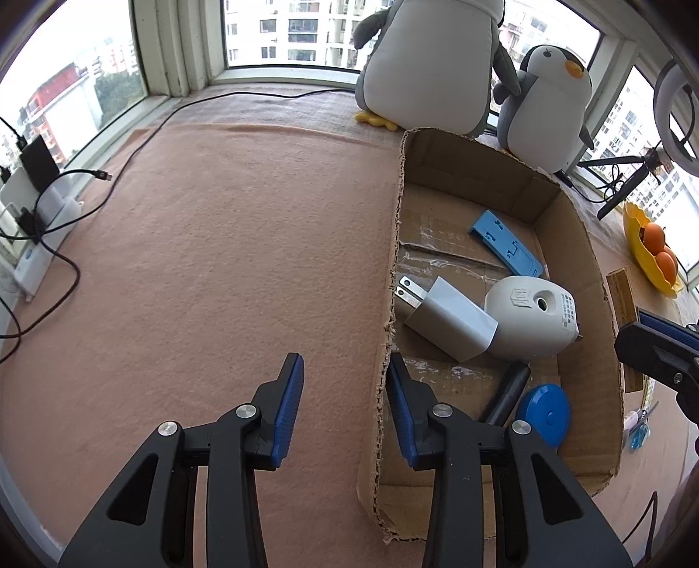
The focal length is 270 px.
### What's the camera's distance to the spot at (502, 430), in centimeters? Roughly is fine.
7 cm.

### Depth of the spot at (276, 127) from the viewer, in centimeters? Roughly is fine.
27 cm.

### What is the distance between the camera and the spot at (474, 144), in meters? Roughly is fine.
0.18 m.

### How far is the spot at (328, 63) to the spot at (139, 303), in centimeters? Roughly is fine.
45 cm.

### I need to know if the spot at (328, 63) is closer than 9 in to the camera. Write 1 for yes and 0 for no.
0

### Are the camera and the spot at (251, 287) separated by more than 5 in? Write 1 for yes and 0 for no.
1

